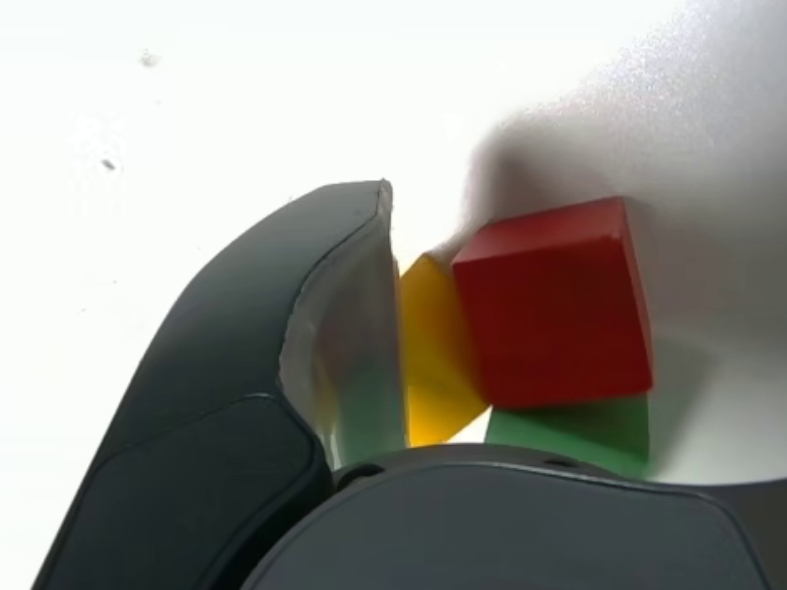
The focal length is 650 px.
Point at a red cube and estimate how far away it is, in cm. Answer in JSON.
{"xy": [548, 279], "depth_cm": 15.2}
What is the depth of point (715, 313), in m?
0.178
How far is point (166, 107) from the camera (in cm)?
21.9
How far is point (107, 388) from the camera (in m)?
0.269
